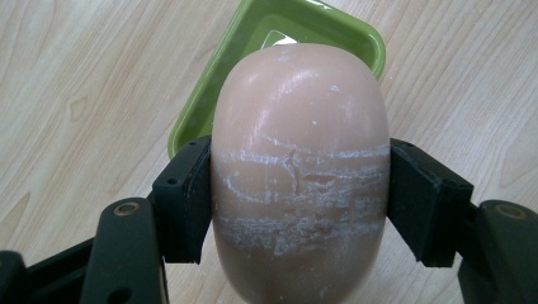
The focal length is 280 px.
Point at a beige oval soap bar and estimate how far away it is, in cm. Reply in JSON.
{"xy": [301, 148], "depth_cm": 6.6}
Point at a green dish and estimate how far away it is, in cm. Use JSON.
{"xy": [273, 22], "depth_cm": 16.7}
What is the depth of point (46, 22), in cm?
20.1
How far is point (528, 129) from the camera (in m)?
0.183
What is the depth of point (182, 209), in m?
0.066
